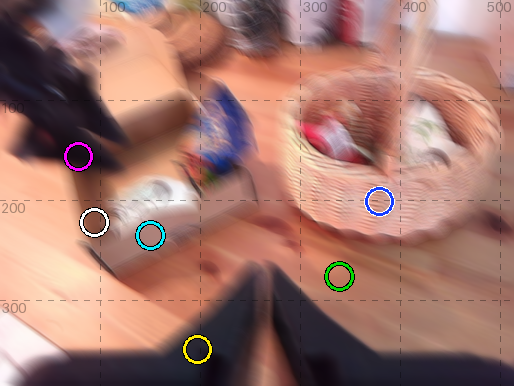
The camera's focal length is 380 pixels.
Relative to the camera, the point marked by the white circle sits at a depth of 19.5 inches.
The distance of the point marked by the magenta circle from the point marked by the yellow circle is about 12.8 inches.
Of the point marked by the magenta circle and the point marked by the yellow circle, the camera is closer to the point marked by the yellow circle.
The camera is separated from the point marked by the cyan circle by 17.5 inches.
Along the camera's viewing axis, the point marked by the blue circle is 14.7 inches out.
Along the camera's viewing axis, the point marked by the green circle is 16.7 inches out.
